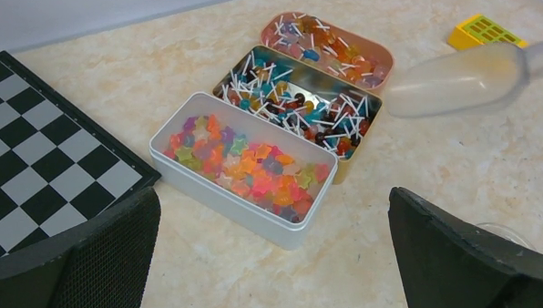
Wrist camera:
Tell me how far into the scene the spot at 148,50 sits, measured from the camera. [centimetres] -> Roughly 58.8 centimetres.
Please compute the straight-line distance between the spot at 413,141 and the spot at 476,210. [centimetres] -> Close to 11.4 centimetres.
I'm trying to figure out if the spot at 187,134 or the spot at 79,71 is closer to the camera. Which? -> The closer one is the spot at 187,134.
